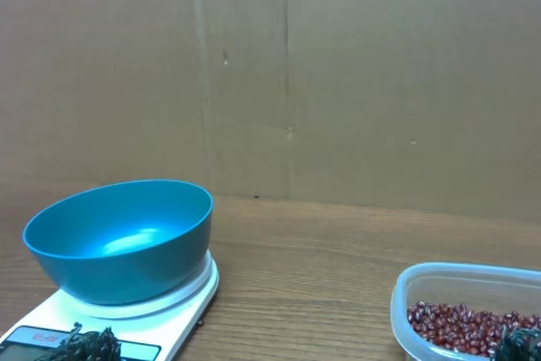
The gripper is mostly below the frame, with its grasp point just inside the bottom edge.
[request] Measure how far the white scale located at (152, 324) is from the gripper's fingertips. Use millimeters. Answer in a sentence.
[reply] The white scale located at (152, 324) sits 290mm from the gripper's fingertips.
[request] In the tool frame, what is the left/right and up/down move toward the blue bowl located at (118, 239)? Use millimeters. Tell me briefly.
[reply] You'd move 217mm left and 136mm down.
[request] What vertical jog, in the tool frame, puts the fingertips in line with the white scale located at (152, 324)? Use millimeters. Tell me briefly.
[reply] The gripper should go 162mm down.
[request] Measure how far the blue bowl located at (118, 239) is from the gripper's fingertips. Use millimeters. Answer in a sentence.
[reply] The blue bowl located at (118, 239) sits 400mm from the gripper's fingertips.
